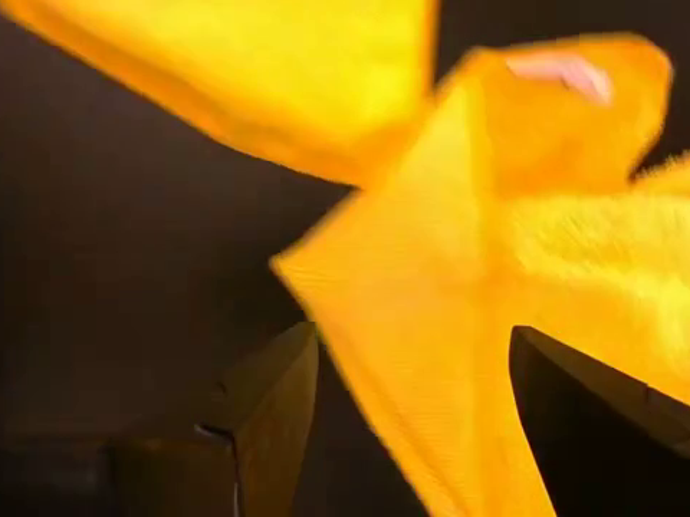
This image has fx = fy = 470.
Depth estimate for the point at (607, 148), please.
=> 6.2 in
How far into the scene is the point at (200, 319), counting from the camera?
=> 6.8 in
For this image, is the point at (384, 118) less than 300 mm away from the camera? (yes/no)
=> yes
